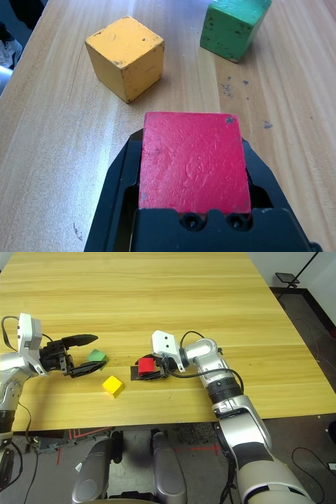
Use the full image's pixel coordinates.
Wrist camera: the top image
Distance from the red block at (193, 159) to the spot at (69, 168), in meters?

I'd say 0.093 meters.

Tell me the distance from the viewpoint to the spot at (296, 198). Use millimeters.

The camera is 132 millimeters from the spot at (296, 198).

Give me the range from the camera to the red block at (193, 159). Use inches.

3.2 inches, roughly.

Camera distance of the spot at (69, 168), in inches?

The spot at (69, 168) sits about 5.3 inches away.

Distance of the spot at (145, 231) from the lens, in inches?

Its depth is about 2.1 inches.

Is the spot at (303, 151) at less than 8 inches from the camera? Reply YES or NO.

YES

